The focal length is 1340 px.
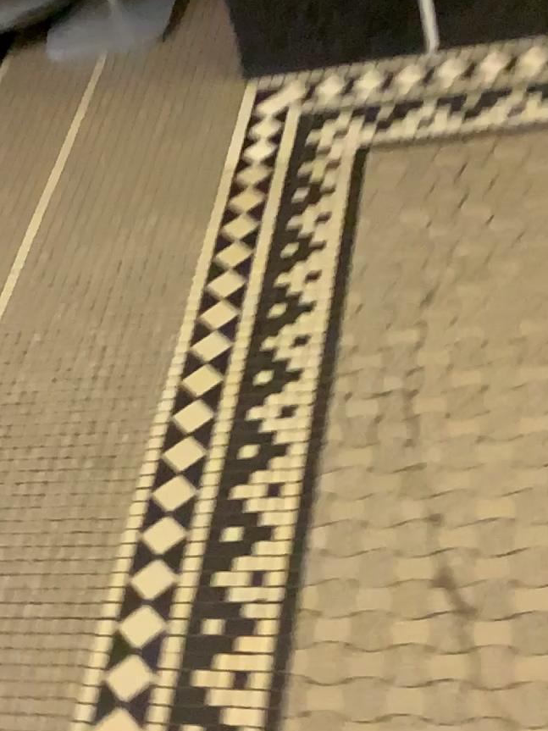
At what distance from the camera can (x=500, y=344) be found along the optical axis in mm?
1601

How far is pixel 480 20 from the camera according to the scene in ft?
6.71

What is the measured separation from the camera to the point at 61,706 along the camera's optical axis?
4.57 feet

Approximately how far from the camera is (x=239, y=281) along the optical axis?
1801mm

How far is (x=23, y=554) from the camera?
1553 mm

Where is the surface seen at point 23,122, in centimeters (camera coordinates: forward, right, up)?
(223, -42, 41)

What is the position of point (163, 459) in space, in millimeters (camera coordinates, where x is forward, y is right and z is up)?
(1602, -133, -112)

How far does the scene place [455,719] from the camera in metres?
1.28

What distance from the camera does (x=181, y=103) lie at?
7.06ft

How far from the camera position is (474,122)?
6.29 ft

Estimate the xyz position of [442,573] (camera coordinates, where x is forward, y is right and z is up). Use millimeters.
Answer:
(1397, 171, -212)

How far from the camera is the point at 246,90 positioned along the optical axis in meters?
2.12
